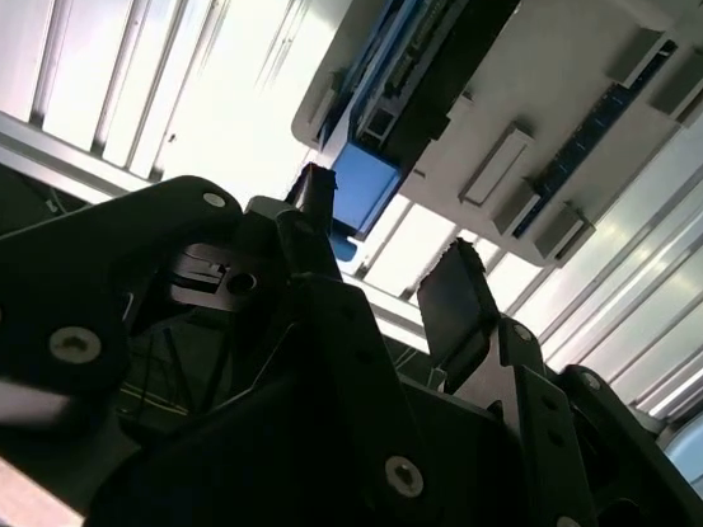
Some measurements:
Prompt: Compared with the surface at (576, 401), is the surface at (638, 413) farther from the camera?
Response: Yes

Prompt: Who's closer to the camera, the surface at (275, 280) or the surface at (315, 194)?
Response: surface at (275, 280)

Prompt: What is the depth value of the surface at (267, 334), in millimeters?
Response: 101

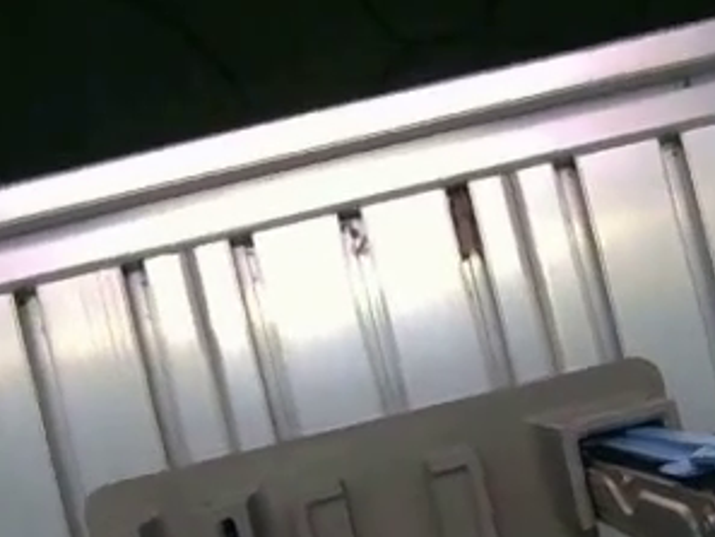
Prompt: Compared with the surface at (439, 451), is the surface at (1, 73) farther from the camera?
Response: Yes

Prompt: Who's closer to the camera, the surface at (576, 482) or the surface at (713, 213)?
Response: surface at (576, 482)

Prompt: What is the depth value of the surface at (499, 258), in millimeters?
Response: 342

